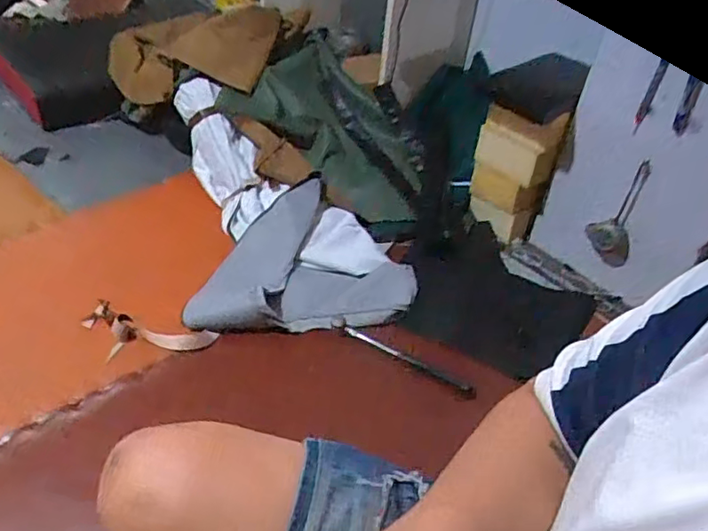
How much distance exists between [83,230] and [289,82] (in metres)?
0.57

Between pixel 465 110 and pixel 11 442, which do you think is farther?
pixel 465 110

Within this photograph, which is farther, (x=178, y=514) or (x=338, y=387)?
(x=338, y=387)

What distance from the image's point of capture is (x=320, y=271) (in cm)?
117.5

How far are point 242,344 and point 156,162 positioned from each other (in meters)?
0.72

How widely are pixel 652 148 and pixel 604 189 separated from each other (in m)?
0.11

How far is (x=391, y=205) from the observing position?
1290 millimetres

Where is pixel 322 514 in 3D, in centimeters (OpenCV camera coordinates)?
(-2.3, 18.0, 42.8)

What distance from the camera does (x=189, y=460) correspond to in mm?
430

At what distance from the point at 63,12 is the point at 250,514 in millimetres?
2206

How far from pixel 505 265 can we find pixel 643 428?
0.95 m

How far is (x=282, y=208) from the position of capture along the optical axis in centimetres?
121.2

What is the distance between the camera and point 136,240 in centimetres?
139.8

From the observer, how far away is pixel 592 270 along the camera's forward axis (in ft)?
3.85

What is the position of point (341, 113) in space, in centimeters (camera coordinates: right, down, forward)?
(-2.9, -35.1, 136.6)

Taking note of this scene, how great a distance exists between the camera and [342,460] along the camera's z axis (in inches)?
18.96

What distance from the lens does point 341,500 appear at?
0.44 meters

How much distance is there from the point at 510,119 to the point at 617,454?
85.9 cm

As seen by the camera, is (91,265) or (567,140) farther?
(91,265)

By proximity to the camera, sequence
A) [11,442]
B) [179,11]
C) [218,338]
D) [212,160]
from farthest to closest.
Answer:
[179,11]
[212,160]
[218,338]
[11,442]

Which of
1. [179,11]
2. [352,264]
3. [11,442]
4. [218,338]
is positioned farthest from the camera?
[179,11]

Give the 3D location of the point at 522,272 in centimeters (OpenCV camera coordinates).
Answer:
(34.9, 1.4, 122.6)

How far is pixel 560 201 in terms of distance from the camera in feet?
3.85
